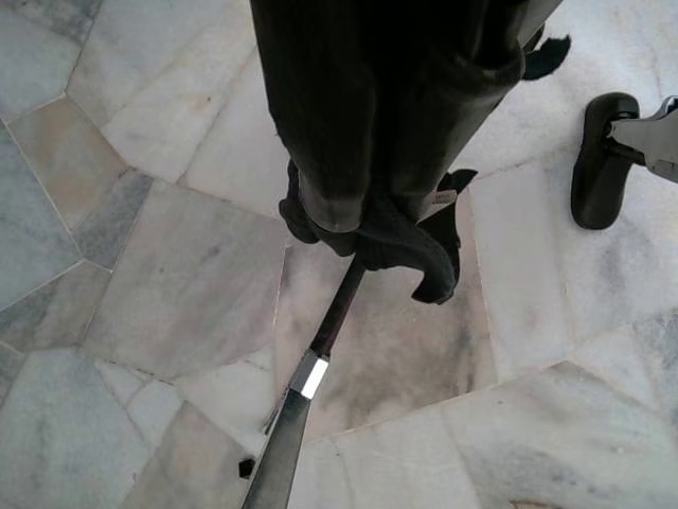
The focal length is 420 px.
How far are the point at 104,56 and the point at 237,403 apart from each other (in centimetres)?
54.8

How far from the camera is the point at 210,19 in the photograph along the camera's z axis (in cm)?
60.5

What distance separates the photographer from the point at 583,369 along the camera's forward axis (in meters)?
0.607

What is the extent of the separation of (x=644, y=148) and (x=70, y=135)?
2.517 ft

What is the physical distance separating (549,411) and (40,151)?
0.848 metres

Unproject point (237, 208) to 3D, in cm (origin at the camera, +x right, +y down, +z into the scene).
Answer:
(-15.0, -7.2, 62.3)

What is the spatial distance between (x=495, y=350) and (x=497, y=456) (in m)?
0.160

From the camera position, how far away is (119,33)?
0.615 metres

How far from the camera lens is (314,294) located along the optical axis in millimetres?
623

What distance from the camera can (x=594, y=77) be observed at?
0.575 meters

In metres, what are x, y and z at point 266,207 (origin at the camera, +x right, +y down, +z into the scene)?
(-0.108, -0.073, 0.620)

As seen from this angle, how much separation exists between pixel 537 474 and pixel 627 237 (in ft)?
1.206

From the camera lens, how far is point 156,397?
646mm

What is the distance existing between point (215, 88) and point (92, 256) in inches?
12.32

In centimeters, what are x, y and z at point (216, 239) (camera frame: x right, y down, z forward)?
(-18.3, -2.7, 62.8)

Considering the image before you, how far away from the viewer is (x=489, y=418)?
2.032ft

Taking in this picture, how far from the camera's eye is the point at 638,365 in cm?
60.2

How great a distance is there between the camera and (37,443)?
0.664 metres
